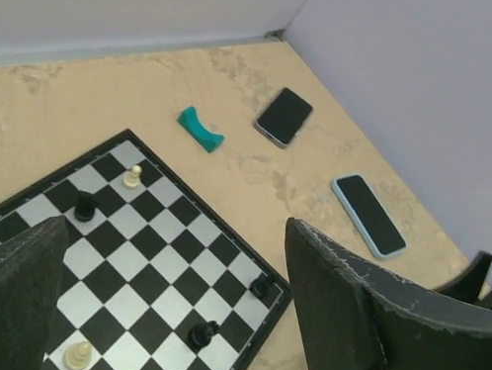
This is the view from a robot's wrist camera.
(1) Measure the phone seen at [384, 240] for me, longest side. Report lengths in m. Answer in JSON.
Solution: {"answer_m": 0.148}
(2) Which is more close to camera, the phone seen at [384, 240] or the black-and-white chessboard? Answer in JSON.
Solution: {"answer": "black-and-white chessboard"}
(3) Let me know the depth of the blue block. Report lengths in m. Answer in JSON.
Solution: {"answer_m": 0.656}
